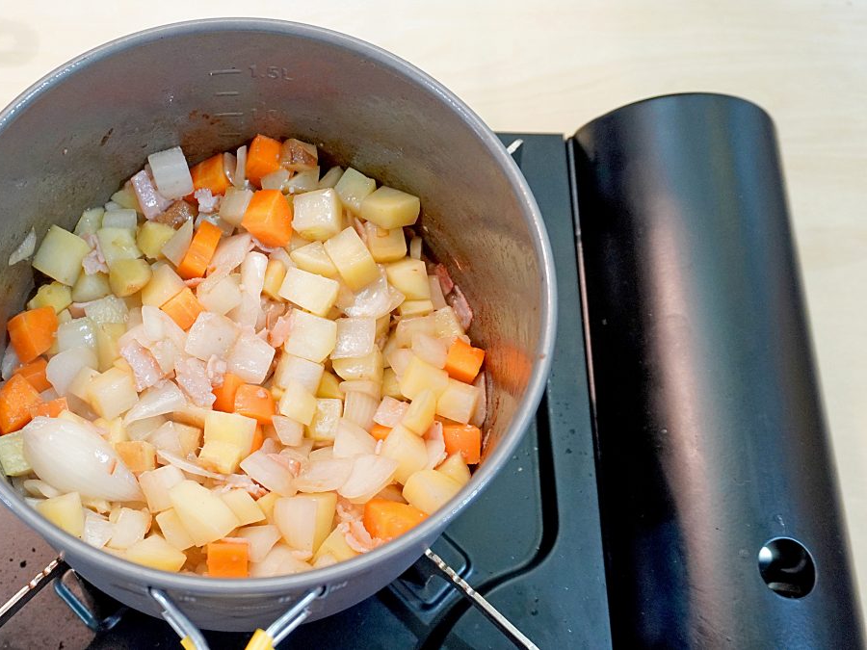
The longest measurement of the white onion piece at 77,459 is around 39 mm.
The span of the white onion piece at 77,459 from edge to edge is 19 mm.
Side to side, the width of the diced potato at 201,512 is about 12 mm.
From one end to the other, the diced potato at 201,512 is roughly 19 mm.
